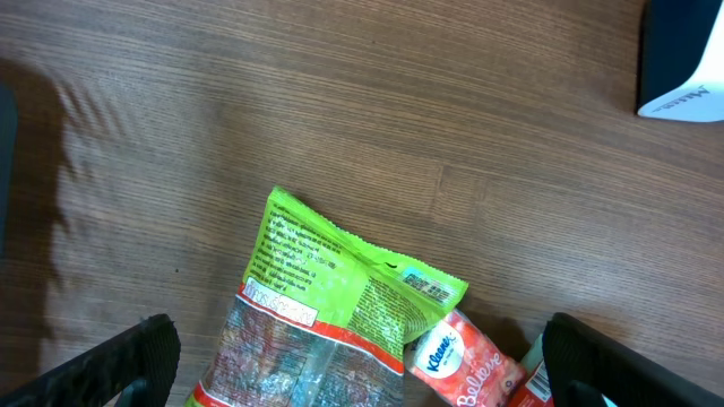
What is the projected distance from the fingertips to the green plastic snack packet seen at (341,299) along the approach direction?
10 centimetres
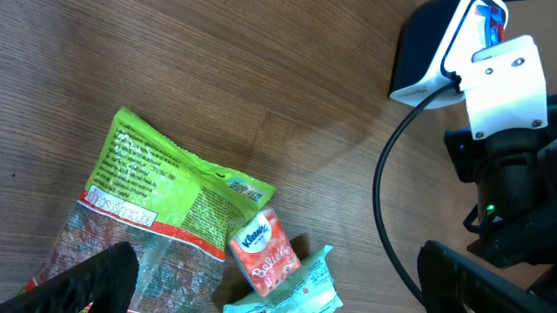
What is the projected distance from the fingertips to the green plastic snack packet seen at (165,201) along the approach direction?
10 centimetres
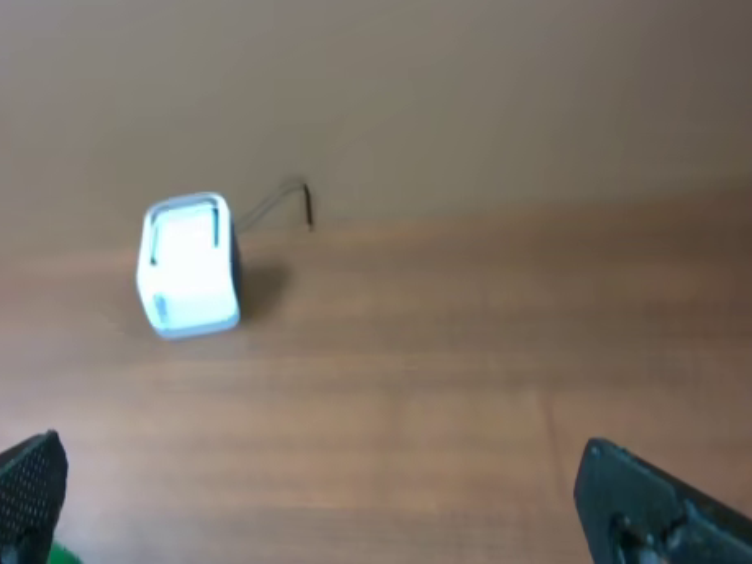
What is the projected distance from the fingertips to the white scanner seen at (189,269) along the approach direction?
38 centimetres
